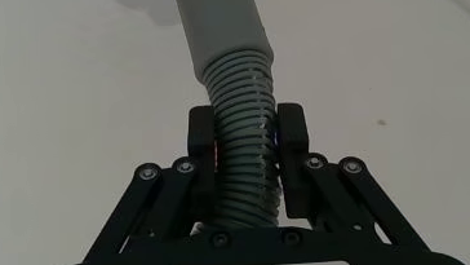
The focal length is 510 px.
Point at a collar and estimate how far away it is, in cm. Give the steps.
Pixel: (221, 20)
Opposite edges: (184, 28), (255, 4)
Apparent size = √((255 − 184)² + (28 − 4)²) = 75 px
Actual size ≈ 2.7 cm
Distance = focal length × actual size ÷ apparent size = 510 × 2.7 ÷ 75 = 18.4 cm
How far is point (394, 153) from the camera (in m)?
0.314
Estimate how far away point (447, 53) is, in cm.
37.8
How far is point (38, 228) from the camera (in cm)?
25.6
